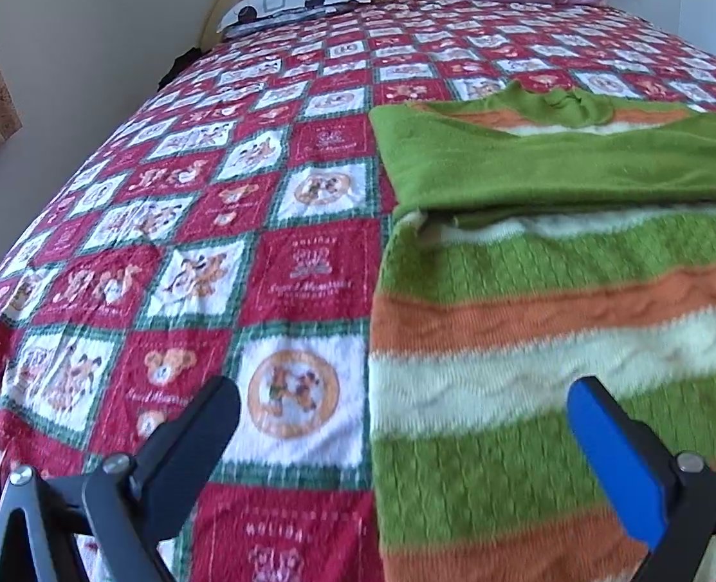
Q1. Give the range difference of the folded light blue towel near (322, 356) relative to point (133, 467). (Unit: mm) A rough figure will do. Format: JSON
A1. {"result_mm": null}

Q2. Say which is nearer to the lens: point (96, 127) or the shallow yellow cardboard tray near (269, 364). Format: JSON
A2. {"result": null}

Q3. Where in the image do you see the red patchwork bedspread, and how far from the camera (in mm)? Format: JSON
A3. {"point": [166, 226], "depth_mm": 349}

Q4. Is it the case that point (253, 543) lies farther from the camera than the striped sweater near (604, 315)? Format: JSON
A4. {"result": false}

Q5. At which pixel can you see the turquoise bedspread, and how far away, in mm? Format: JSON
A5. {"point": null, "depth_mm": null}

